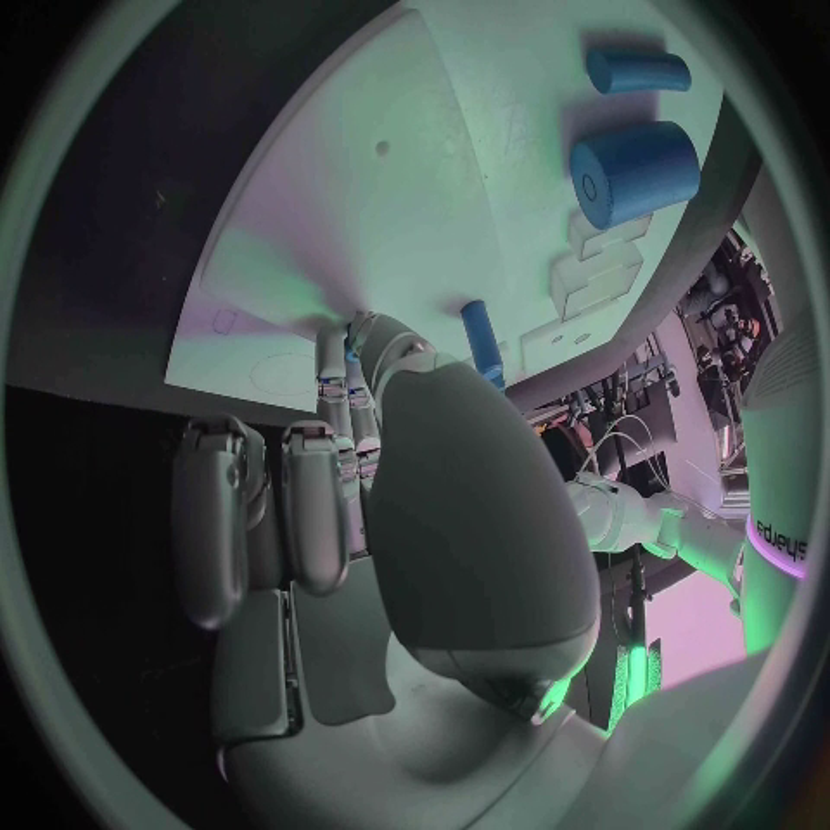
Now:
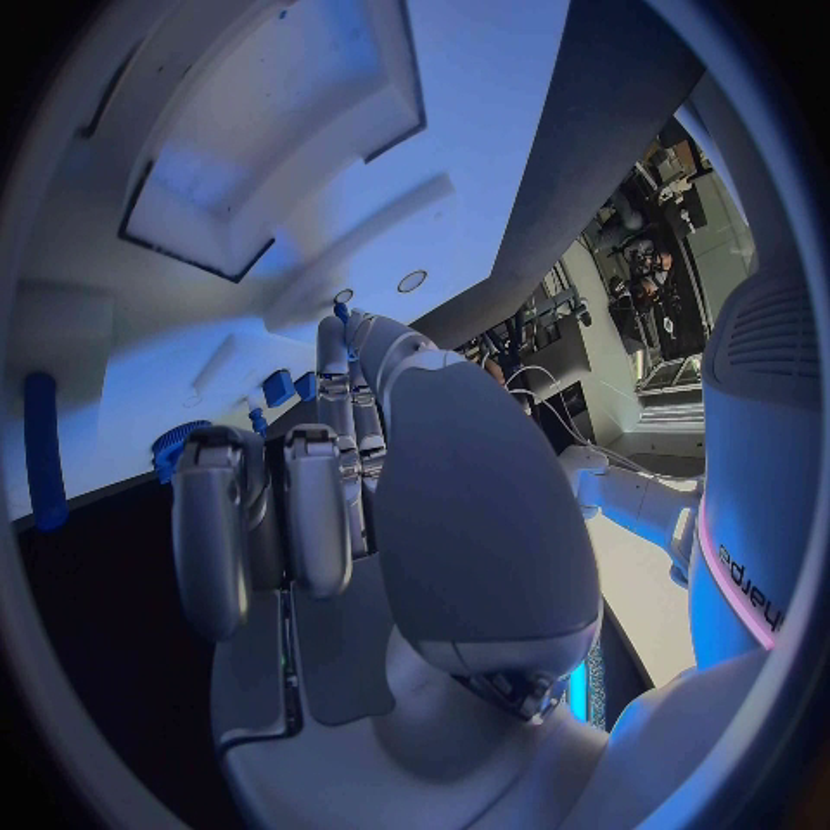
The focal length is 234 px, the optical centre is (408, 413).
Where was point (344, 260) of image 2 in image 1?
[570, 321]
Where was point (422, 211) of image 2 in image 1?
[603, 307]
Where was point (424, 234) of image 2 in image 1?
[598, 316]
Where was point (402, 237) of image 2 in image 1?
[591, 316]
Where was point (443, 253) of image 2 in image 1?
[598, 325]
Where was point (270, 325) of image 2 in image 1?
[522, 342]
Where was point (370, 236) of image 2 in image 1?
[583, 314]
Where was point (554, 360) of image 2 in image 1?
[641, 427]
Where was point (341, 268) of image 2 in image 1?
[566, 325]
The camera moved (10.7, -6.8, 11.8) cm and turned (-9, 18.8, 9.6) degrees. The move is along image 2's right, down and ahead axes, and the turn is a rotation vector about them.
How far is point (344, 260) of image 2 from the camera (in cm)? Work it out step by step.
In image 1: (570, 321)
Lens distortion: too large to triangulate
Estimated depth ≈ 9.9 cm
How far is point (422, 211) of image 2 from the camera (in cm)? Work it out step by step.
In image 1: (603, 307)
Lens distortion: too large to triangulate
Estimated depth ≈ 9.3 cm
